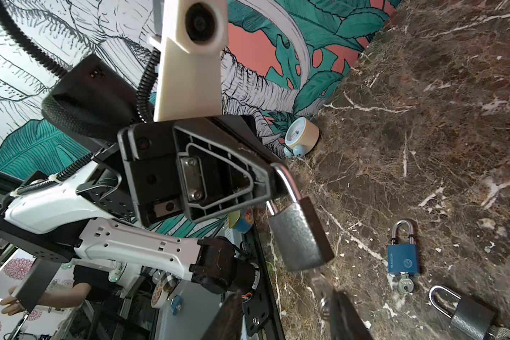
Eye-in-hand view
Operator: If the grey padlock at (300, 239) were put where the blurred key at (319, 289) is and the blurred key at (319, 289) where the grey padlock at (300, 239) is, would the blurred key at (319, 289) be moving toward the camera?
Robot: yes
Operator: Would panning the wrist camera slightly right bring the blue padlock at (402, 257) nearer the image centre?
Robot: yes
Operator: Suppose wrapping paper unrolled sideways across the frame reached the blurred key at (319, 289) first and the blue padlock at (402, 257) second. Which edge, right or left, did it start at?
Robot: left
